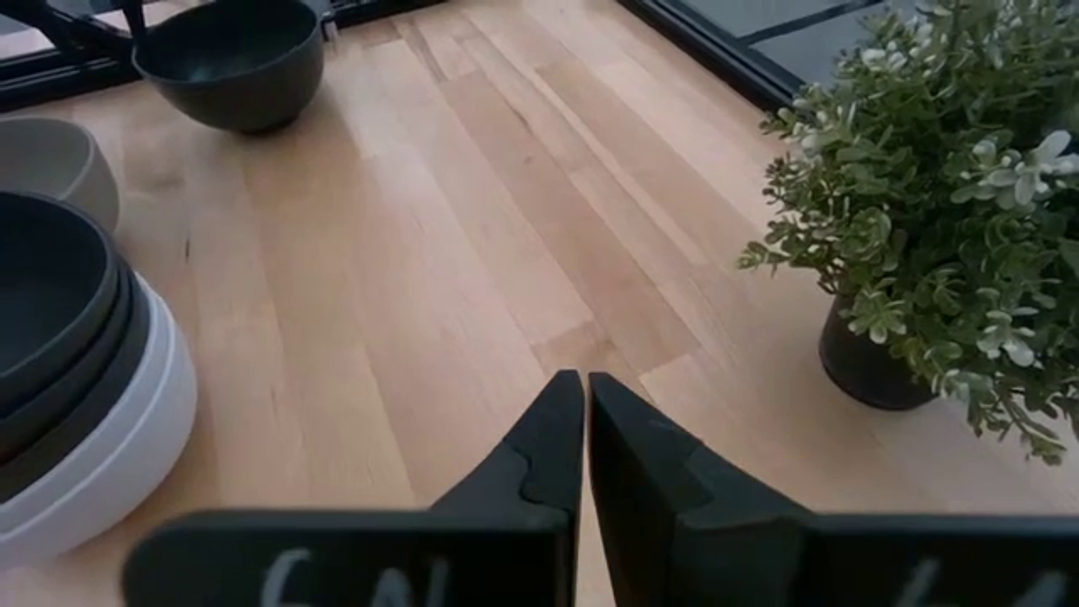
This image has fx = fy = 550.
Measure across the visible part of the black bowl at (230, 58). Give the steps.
Real size ≈ 14.6 cm
Edge pixels: (137, 67), (322, 67)
Size in pixels = 322 - 137 = 185 px
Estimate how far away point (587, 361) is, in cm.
33.3
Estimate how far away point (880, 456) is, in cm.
28.9
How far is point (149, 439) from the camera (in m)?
0.246
